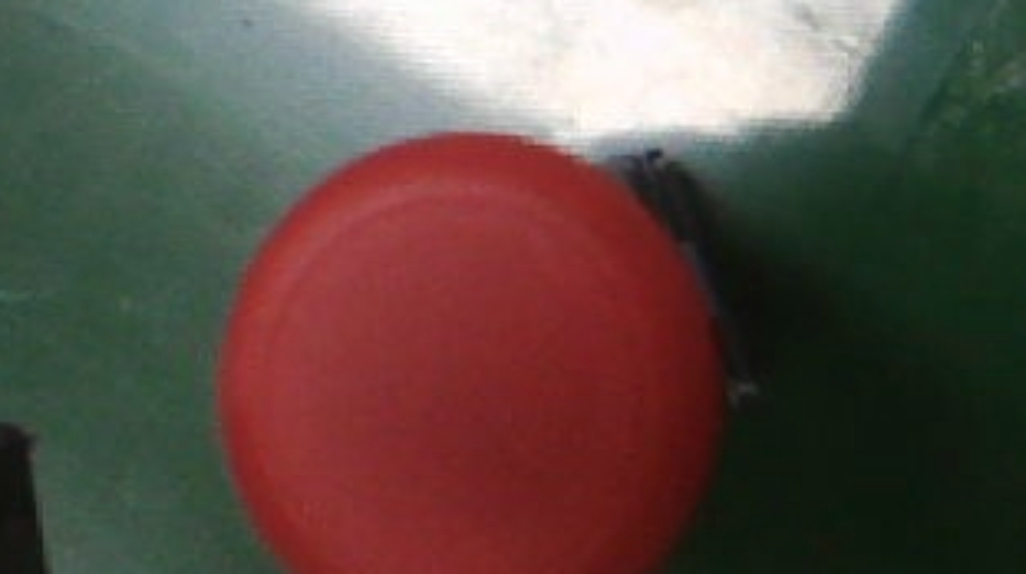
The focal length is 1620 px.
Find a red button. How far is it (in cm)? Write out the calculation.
Pixel: (470, 381)
Opposite edges: (290, 214), (649, 573)
Span in pixels = √((649 - 290)² + (573 - 214)²) = 508 px
Actual span ≈ 3.9 cm
Distance from the camera = focal length · actual span / span in pixels = 1620 · 3.9 / 508 = 12.4 cm
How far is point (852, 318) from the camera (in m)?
0.187
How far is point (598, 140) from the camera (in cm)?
19.1
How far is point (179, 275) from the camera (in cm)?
19.6
